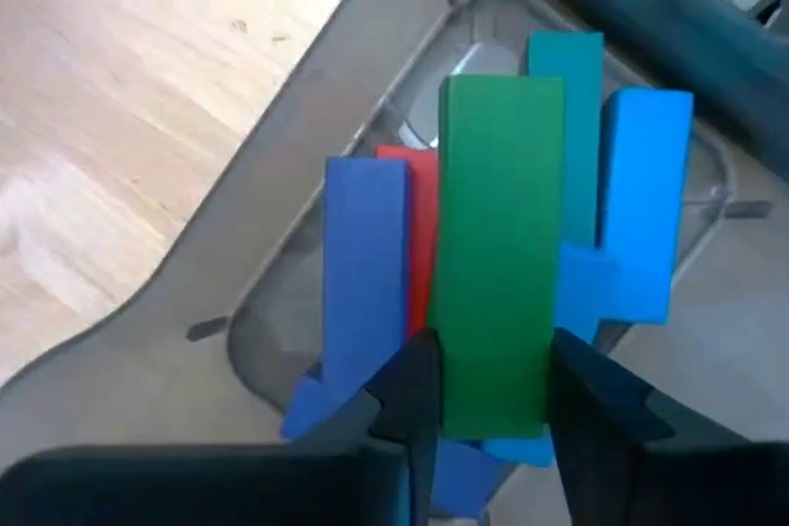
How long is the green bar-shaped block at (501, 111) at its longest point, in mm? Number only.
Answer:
69
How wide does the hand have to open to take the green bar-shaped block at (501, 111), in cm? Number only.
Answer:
2
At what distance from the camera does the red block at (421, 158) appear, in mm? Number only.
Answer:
145
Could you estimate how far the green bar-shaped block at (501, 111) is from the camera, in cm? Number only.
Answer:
9
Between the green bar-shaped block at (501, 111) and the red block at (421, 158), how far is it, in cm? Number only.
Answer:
6
